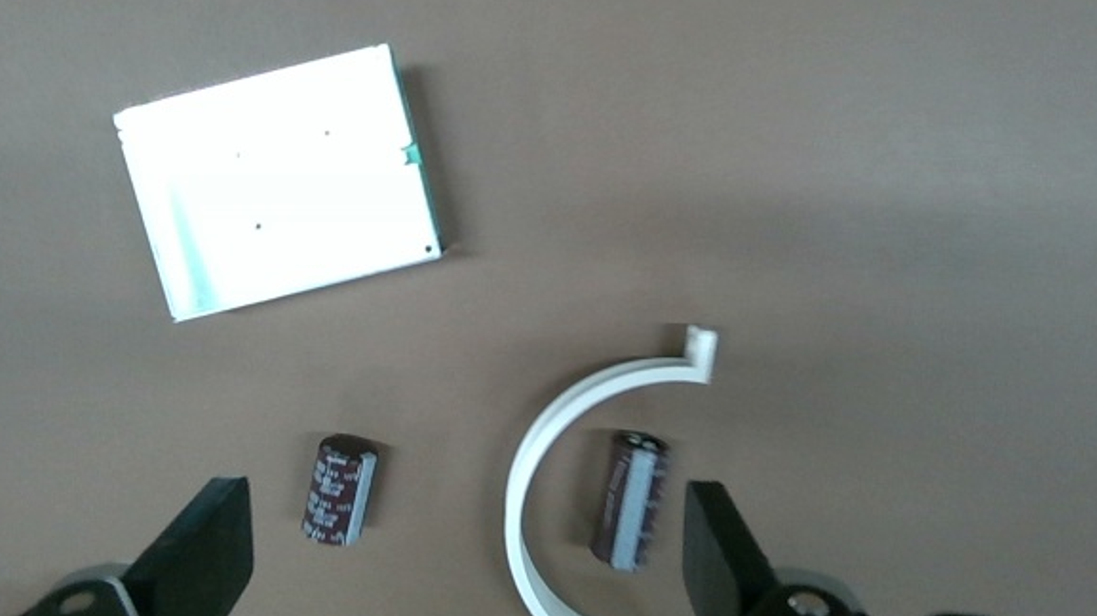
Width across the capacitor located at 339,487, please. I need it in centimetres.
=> Close to 3.0 cm.
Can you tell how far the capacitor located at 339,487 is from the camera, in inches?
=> Maybe 14.1 in.
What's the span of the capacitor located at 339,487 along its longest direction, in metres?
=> About 0.053 m.
